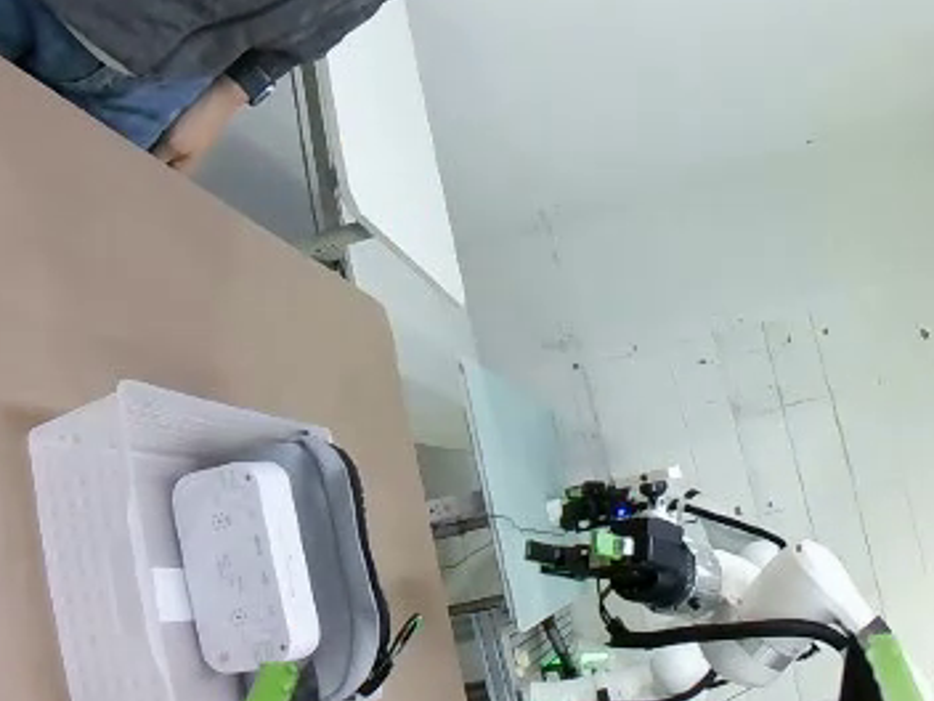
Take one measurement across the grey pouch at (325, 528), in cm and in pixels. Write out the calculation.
Real size ≈ 18.4 cm
Endpoints: (295, 439), (379, 686)
Apparent size = √((379 − 295)² + (686 − 439)²) = 261 px
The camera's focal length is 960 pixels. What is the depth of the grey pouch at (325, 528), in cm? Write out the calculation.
Depth = focal length × real size ÷ apparent size = 960 × 18.4 ÷ 261 = 67.7 cm
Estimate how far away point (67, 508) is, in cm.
47.4
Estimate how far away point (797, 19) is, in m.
2.73
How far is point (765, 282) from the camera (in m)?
3.66
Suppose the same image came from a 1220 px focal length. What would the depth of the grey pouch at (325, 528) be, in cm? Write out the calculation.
Depth = focal length × real size ÷ apparent size = 1220 × 18.4 ÷ 261 = 86.0 cm
